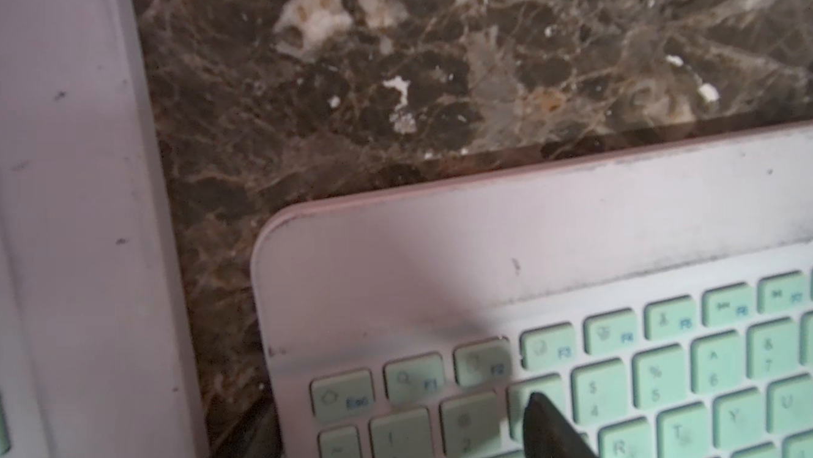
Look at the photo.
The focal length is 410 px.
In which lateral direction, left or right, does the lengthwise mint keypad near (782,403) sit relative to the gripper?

Right

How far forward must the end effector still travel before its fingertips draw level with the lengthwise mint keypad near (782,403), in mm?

10mm

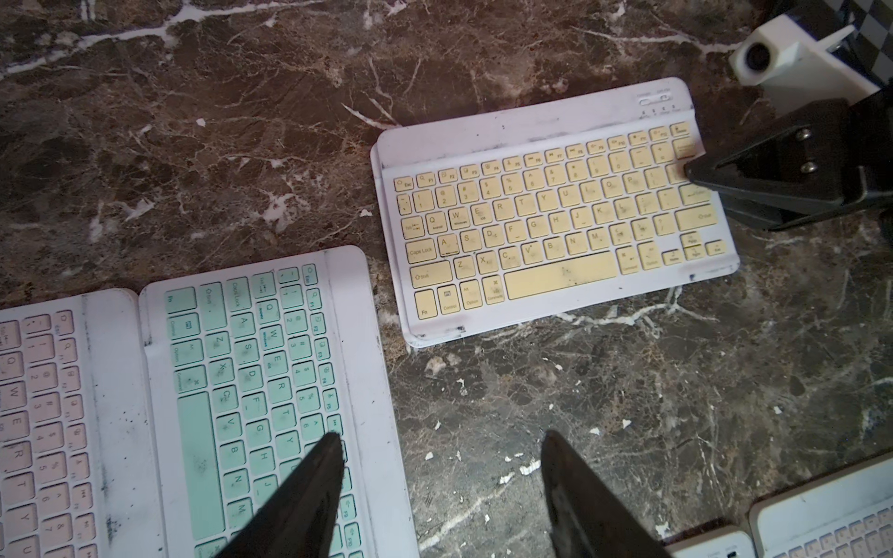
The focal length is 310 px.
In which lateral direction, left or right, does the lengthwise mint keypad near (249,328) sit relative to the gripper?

Left

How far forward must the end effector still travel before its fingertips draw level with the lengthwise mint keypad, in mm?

113mm

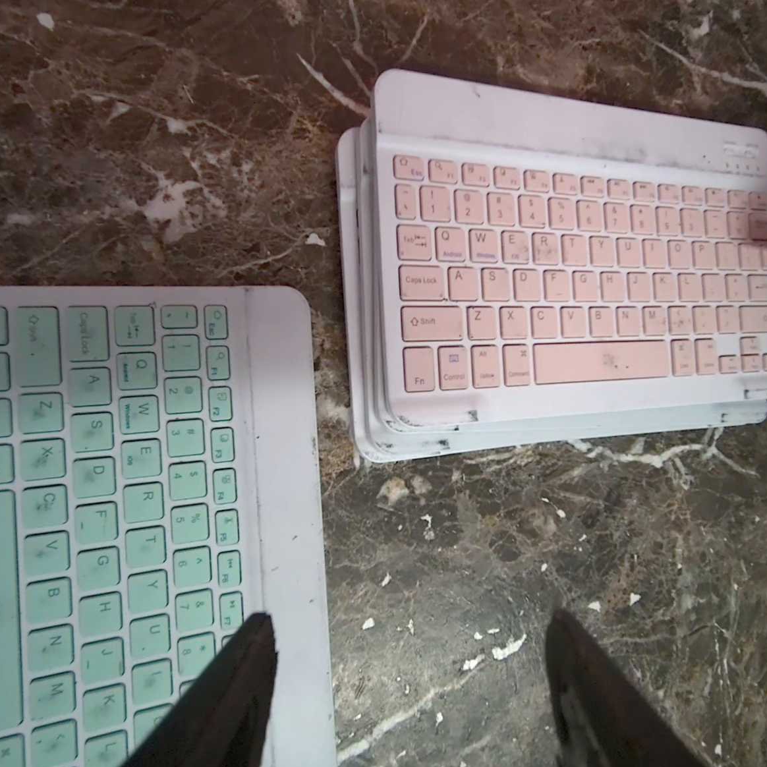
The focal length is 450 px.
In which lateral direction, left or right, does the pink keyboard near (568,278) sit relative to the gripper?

Right

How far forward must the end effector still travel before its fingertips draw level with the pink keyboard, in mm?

161mm

